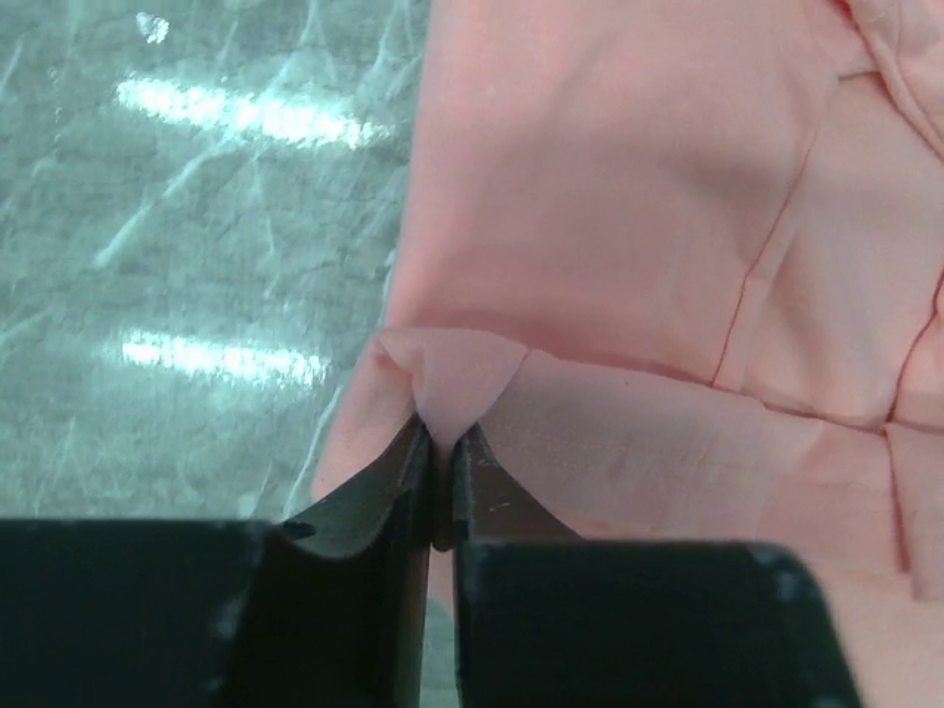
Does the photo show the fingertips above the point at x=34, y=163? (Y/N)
N
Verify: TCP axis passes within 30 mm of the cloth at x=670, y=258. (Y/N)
N
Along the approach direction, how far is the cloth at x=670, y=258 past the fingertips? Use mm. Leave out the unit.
55
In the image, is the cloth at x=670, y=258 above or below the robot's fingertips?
above
